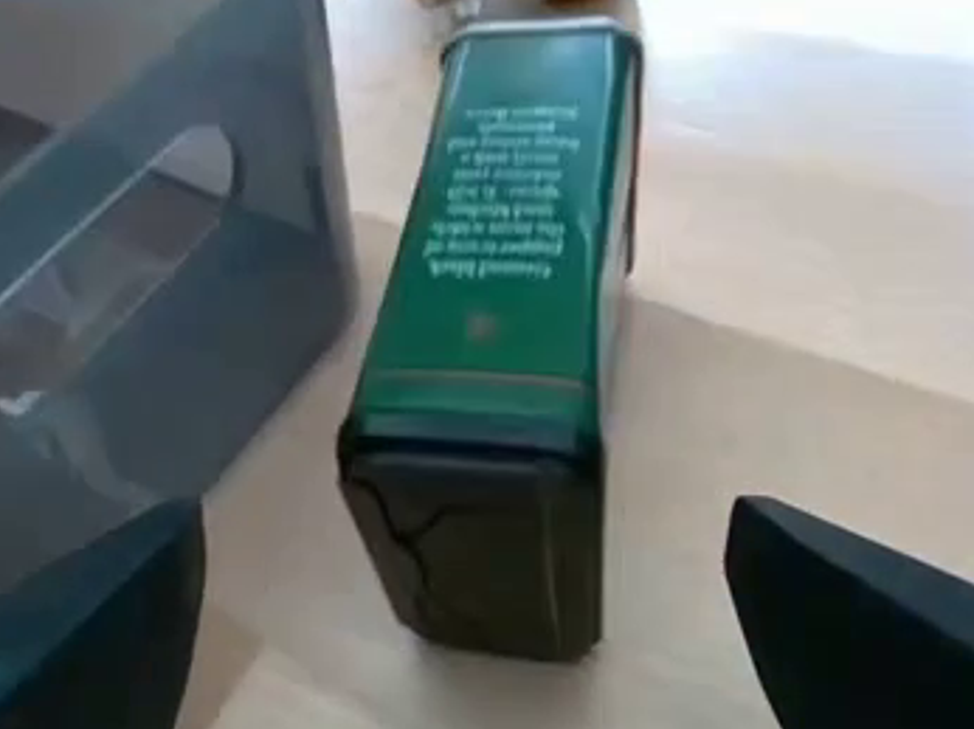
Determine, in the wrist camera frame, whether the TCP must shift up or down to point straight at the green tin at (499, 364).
up
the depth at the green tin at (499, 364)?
~10.6cm
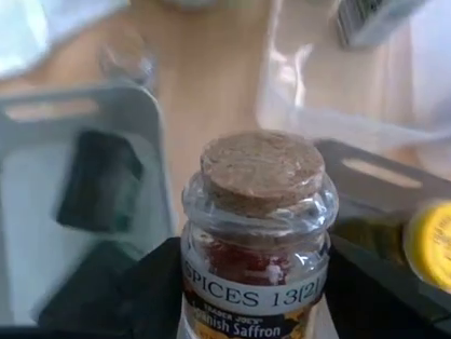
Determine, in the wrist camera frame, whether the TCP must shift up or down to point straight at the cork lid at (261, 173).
up
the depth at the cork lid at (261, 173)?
~8.3cm
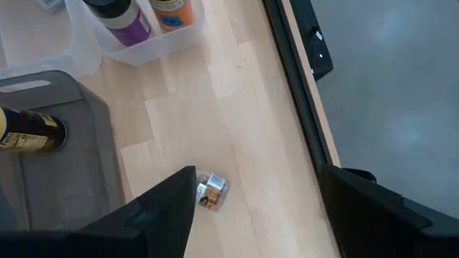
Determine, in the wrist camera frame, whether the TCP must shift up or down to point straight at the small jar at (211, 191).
down
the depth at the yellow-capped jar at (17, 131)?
~25.6cm
